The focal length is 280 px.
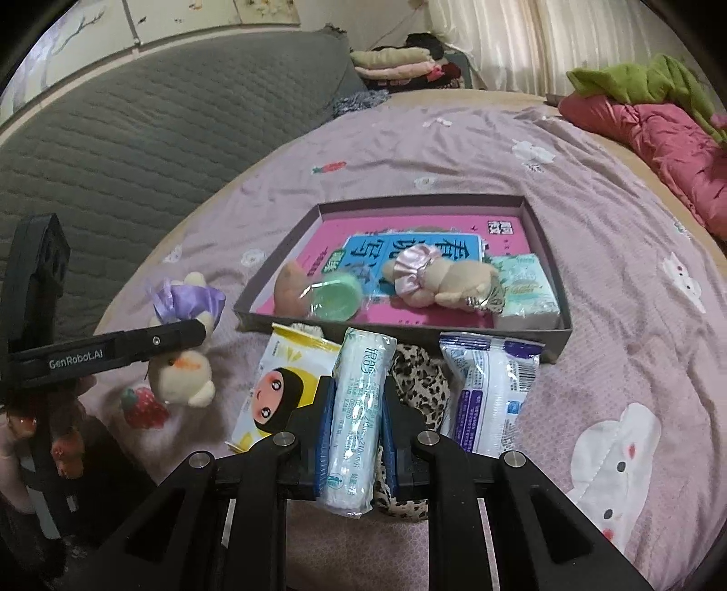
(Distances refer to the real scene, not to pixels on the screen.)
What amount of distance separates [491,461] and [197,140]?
0.888 metres

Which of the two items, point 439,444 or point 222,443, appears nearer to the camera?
point 439,444

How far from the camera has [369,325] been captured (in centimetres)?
20.5

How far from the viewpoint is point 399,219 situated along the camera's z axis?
362mm

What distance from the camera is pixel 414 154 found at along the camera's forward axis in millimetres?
489

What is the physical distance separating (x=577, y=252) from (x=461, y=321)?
176 mm

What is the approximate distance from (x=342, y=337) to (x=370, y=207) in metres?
0.228

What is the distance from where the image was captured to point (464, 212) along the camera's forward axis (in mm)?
335

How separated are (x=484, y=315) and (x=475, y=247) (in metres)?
0.103

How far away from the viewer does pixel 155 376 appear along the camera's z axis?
145 millimetres

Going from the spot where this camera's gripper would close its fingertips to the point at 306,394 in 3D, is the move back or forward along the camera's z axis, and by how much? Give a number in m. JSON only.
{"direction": "forward", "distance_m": 0.063}

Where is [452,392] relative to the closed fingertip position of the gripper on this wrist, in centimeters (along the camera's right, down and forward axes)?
(6.1, 1.7, 4.5)

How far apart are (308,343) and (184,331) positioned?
0.095 metres

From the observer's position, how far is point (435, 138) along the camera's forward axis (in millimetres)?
529

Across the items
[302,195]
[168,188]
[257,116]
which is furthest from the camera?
[257,116]

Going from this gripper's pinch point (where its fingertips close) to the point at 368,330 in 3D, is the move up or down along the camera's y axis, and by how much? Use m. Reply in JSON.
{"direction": "up", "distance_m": 0.023}

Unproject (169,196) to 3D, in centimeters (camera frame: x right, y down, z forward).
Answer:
(-48.0, -29.3, 55.0)

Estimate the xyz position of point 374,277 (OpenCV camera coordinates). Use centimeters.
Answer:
(1.6, -3.5, 28.8)

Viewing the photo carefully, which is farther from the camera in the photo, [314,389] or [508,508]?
[314,389]

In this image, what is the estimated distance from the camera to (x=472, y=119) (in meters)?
0.593

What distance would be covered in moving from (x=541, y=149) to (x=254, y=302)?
23.52 inches

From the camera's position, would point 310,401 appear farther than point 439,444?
Yes

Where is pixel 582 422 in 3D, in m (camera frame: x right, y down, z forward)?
(0.156, 0.077, 0.138)

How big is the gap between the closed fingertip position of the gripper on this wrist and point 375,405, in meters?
0.031

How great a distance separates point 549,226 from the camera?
276 mm

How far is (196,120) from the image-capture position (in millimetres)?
562

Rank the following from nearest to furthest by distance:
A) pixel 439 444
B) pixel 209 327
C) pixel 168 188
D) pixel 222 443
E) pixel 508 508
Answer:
pixel 508 508 → pixel 439 444 → pixel 209 327 → pixel 222 443 → pixel 168 188
